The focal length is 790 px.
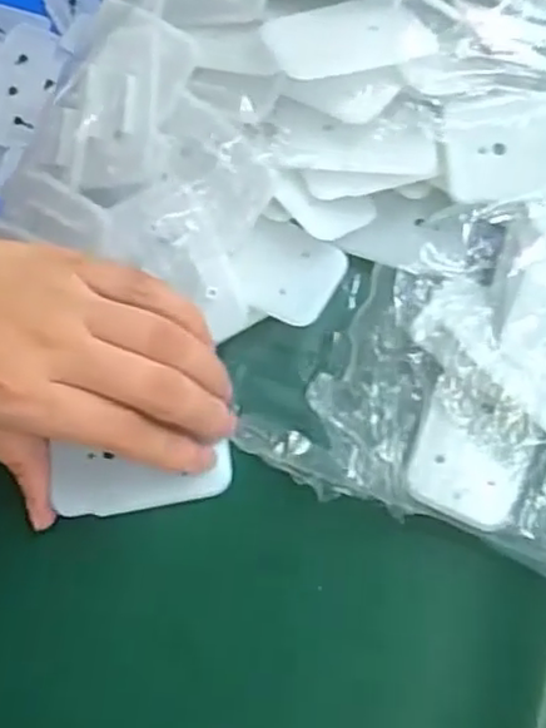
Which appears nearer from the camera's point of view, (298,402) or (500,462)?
(500,462)

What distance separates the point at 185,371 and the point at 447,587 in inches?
5.14

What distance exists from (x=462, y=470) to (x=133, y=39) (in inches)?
8.91

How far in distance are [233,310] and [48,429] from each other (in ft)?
0.291

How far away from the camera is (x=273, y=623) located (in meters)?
0.322

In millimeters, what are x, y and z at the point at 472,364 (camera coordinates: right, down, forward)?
(74, 0, 293)

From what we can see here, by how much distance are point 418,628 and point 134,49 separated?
10.38 inches

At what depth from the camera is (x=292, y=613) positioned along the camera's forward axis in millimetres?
322

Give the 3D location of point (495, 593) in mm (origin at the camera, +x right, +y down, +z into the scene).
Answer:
(85, 86, 310)

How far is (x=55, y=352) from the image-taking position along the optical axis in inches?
11.09

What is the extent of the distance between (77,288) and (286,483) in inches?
4.48

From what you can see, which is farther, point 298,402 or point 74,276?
point 298,402

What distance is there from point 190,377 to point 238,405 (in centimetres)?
4.1

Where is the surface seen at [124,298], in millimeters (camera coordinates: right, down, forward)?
(-55, -25, 297)

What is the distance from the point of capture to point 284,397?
33.2 cm

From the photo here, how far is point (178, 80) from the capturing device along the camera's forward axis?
330 mm

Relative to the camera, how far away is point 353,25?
1.041ft

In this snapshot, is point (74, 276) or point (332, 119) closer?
point (74, 276)

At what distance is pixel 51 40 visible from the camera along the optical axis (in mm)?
662

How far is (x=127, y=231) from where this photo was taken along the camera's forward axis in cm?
32.8

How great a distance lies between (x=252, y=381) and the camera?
33.3cm
